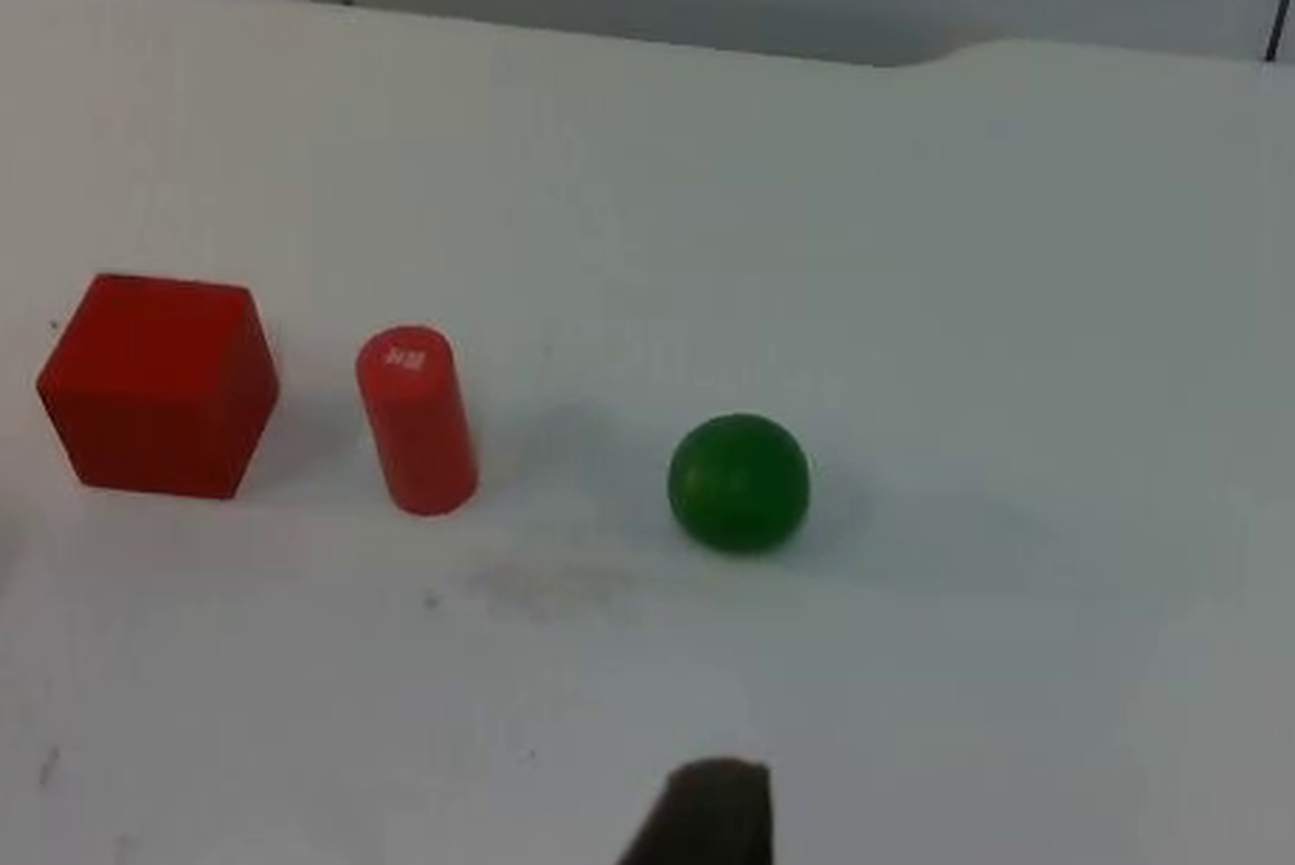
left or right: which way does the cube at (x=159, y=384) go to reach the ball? Right.
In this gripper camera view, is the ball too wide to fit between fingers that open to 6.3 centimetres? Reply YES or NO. NO.
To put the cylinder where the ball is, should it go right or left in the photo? Right.
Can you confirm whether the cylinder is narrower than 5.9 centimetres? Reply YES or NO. YES.
